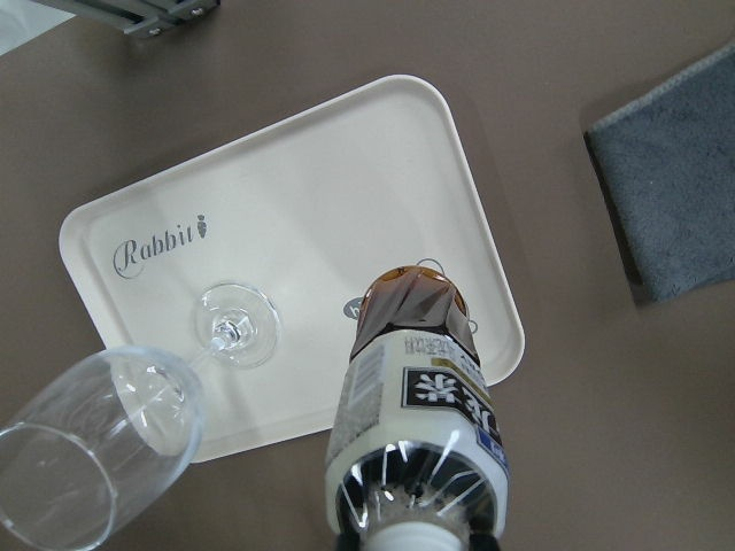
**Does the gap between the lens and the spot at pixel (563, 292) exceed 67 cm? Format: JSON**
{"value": false}

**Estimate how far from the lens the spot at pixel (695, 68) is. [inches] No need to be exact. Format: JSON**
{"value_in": 12}

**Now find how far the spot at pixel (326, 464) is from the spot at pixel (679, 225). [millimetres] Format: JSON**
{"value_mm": 288}

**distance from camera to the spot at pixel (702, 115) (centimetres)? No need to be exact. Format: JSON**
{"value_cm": 32}

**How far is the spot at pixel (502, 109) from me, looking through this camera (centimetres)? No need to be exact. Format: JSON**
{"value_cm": 34}

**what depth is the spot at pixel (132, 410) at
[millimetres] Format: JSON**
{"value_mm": 256}

